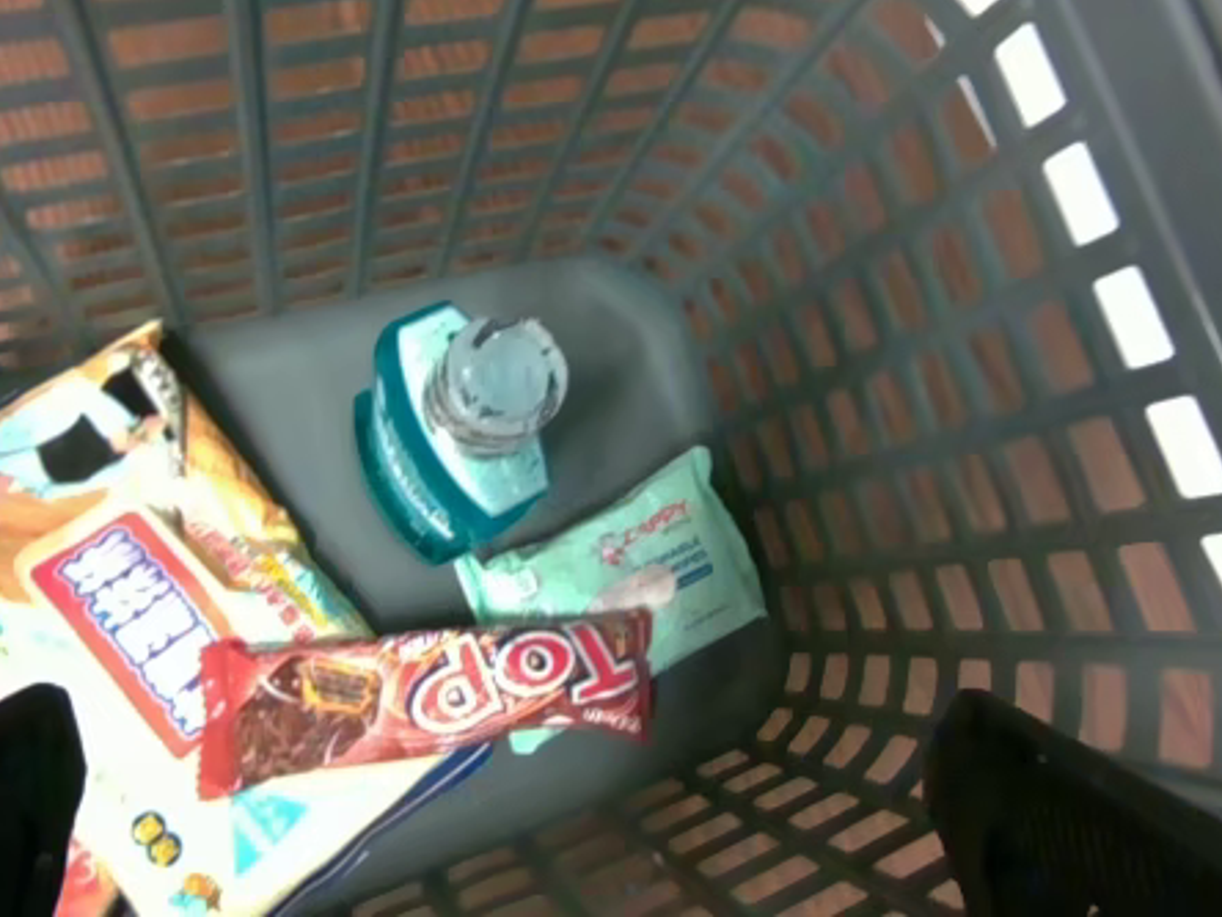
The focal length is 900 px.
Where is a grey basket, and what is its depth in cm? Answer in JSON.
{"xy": [912, 185], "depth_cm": 28.0}
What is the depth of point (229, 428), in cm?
37.2
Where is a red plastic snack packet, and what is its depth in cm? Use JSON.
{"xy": [317, 706], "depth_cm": 30.8}
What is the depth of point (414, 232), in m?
0.344
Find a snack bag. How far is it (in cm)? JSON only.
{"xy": [653, 557], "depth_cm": 37.4}
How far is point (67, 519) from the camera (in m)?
0.317
